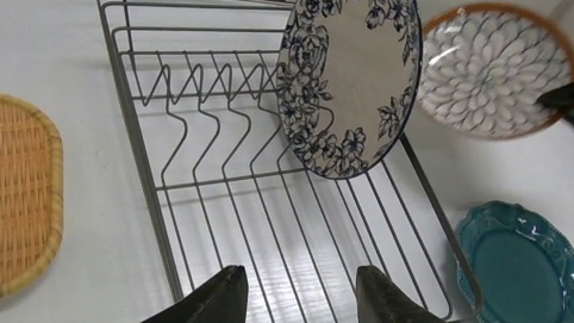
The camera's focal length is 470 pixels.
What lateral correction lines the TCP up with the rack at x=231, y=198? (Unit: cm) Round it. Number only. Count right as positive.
-8
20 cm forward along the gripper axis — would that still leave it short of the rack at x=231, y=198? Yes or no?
yes
